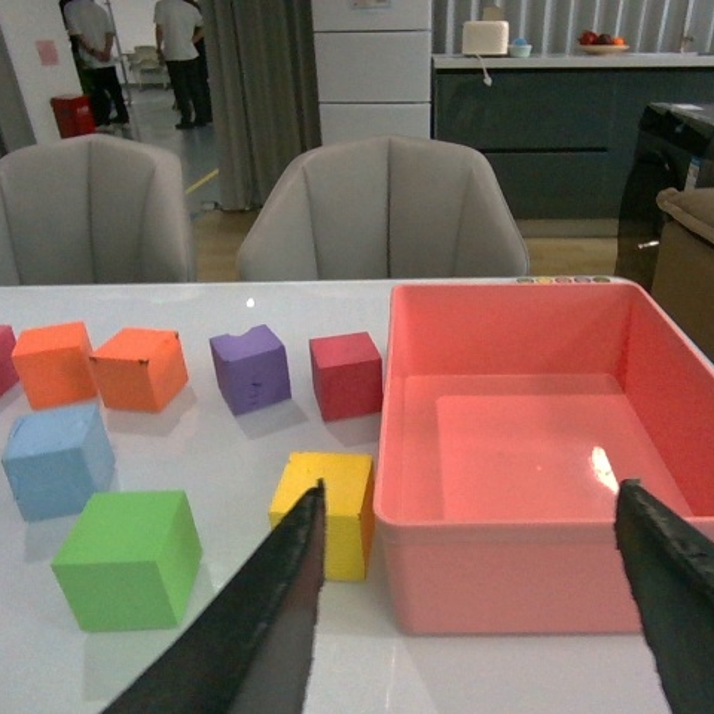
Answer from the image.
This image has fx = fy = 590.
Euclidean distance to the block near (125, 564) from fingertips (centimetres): 30.9
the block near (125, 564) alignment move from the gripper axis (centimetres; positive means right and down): -16.7, 20.4
